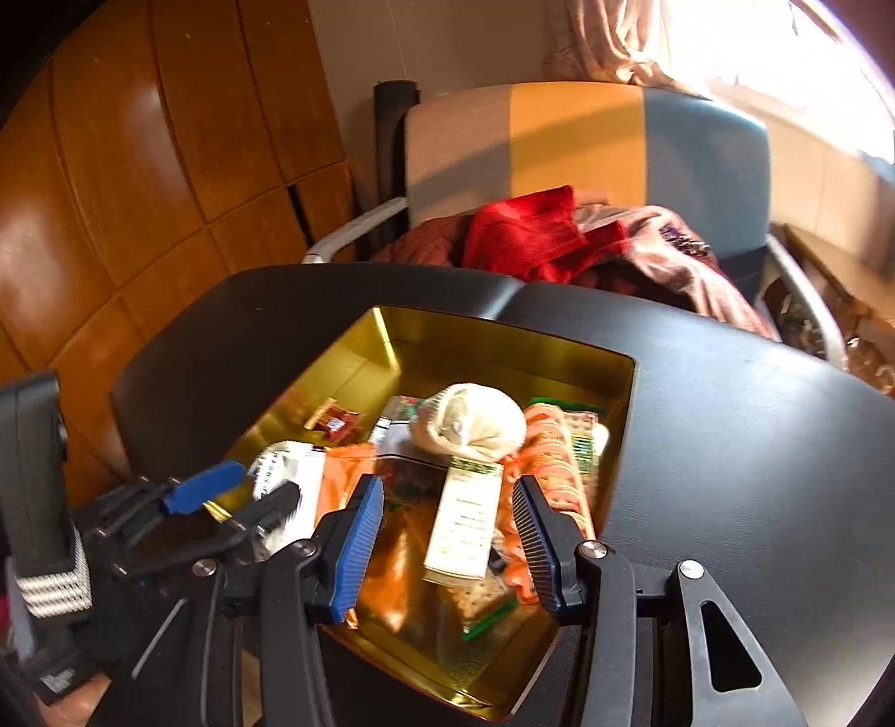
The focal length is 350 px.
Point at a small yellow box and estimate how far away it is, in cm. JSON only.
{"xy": [467, 520], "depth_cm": 17.1}
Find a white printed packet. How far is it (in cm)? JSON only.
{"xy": [285, 464], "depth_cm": 19.1}
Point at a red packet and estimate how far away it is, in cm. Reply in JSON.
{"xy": [335, 420], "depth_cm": 29.4}
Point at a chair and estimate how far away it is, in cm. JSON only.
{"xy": [559, 140], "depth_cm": 69.9}
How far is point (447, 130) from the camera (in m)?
0.834
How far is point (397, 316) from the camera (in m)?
0.364
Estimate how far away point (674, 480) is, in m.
0.227
